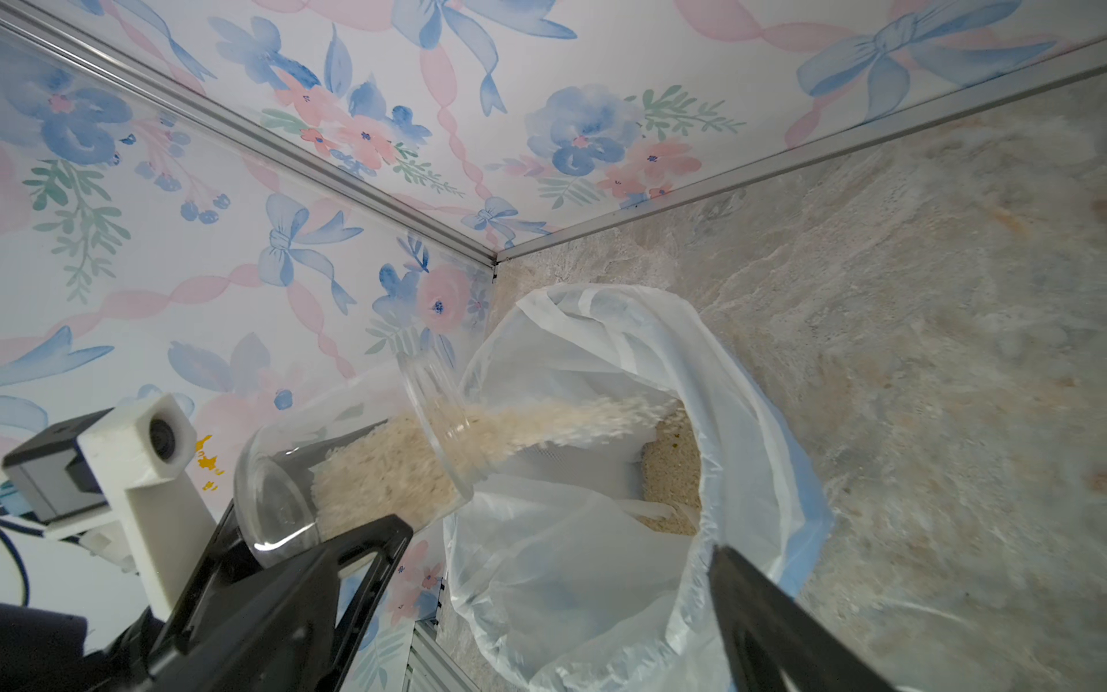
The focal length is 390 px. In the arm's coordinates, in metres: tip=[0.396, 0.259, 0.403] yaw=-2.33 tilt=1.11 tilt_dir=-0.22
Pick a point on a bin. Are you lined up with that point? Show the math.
Bin: at (737, 384)
Going straight down, the gripper lands at: (848, 542)
Offset right in the picture ≈ 0.006 m (as if seen from straight overhead; perspective puts the point's pixel left of the landing spot)
Offset up in the picture ≈ 0.079 m
Picture right, in the arm's axes = (cos(yaw), sin(yaw)) = (cos(-2.33), sin(-2.33)) = (-0.688, -0.725)
Picture up, in the arm's axes = (-sin(yaw), cos(yaw)) = (0.725, -0.688)
Move = offset right · picture right + offset up · picture up = 0.006 · (-0.688, -0.725) + 0.079 · (0.725, -0.688) = (0.053, -0.059) m
Goal = tip + move = (0.396, 0.259) + (0.053, -0.059) = (0.449, 0.200) m
Length of the move = √(0.053² + (-0.059)²) = 0.079 m
Lined up (within 0.02 m)? 0.079 ≥ 0.02, so no
